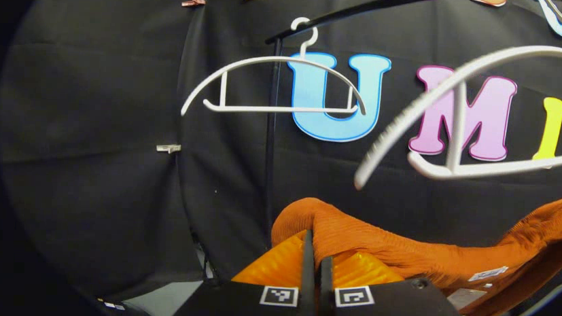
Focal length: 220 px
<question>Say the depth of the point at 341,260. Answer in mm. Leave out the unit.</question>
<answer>103</answer>
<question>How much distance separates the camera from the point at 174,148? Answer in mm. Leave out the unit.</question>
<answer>852</answer>
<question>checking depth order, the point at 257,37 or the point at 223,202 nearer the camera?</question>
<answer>point at 257,37</answer>
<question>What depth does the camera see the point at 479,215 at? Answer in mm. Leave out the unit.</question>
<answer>479</answer>
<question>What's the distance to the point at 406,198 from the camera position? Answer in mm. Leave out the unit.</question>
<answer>592</answer>
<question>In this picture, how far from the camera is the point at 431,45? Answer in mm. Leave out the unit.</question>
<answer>445</answer>
